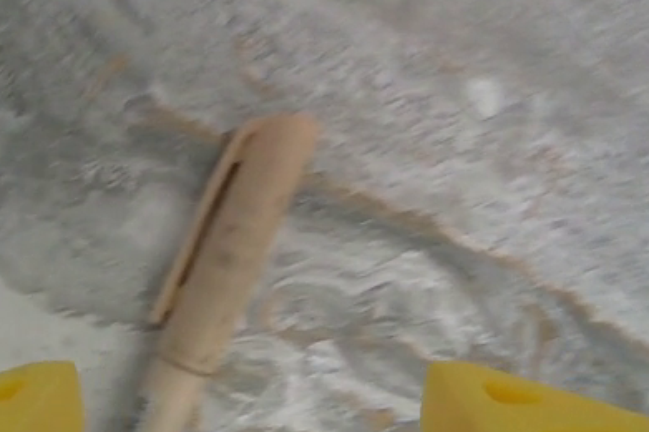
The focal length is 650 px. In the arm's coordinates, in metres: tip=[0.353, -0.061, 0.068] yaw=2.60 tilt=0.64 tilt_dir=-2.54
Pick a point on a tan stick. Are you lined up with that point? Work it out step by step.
Tan stick: at (218, 268)
Where the gripper would land if lowered vertically: (193, 350)
Error right in the image ≈ 0.005 m
Error up in the image ≈ 0.016 m
Image right, in the arm's axes = (cos(yaw), sin(yaw)) = (cos(2.60), sin(2.60)) = (-0.857, 0.516)
Image up, in the arm's axes = (-sin(yaw), cos(yaw)) = (-0.516, -0.857)
Move = error right × image right + error up × image up = 0.005 × (-0.857, 0.516) + 0.016 × (-0.516, -0.857) = (-0.013, -0.011) m
Goal = tip + move = (0.353, -0.061) + (-0.013, -0.011) = (0.340, -0.072) m
Distance to move = √((-0.013)² + (-0.011)²) = 0.017 m
Lined up (within 0.02 m)? 0.017 < 0.02, so yes
